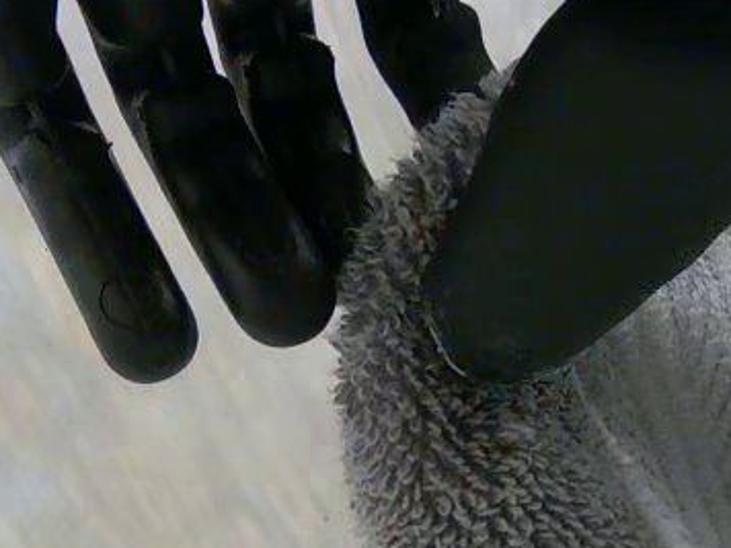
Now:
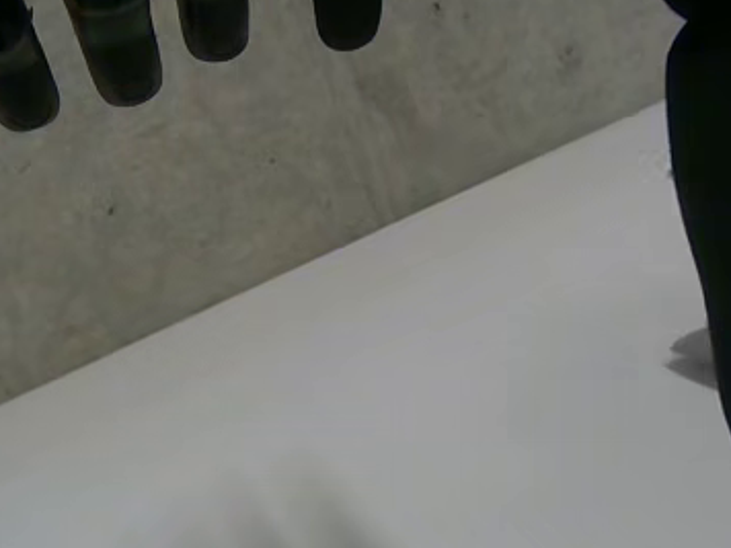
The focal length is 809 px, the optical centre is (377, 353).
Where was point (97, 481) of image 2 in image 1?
out of view
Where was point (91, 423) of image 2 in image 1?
out of view
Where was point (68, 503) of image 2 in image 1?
out of view
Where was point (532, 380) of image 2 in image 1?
out of view
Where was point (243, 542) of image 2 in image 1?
out of view
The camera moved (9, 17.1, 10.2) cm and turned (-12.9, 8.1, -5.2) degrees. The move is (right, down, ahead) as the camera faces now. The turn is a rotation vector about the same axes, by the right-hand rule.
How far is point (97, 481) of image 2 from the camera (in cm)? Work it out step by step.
In image 1: out of view, so can't triangulate
Depth by eye: about 41.8 cm
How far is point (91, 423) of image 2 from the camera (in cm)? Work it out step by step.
In image 1: out of view, so can't triangulate
Depth by eye: about 49.8 cm
